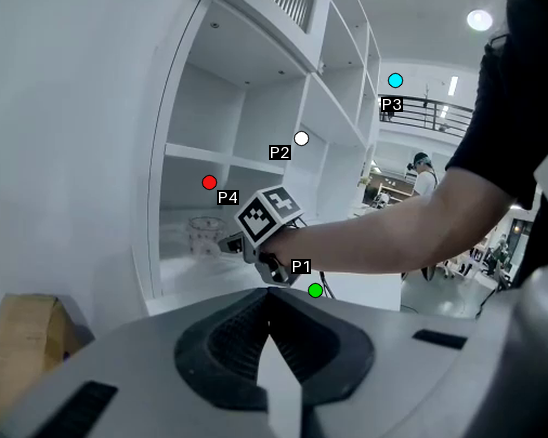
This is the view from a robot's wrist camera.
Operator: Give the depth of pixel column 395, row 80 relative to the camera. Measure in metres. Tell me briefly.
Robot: Looks like 2.859 m.
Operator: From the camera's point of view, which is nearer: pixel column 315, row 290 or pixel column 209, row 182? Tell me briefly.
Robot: Pixel column 315, row 290 is nearer.
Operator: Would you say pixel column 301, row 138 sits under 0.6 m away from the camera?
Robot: no
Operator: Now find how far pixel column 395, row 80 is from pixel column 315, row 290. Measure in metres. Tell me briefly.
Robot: Around 5.456 m.
